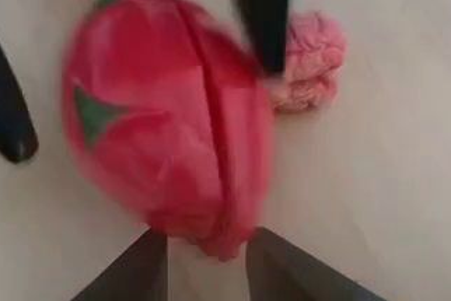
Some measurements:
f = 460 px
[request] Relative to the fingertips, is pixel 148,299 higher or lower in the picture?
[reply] Pixel 148,299 is lower in the picture.
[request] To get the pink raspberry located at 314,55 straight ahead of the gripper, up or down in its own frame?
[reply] It's up.
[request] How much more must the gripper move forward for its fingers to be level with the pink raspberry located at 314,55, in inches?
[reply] Something like 0.9 inches.
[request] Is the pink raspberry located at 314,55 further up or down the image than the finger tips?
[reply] The pink raspberry located at 314,55 is further up in the image.
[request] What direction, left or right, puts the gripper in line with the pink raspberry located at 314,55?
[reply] Going by the photo, right.
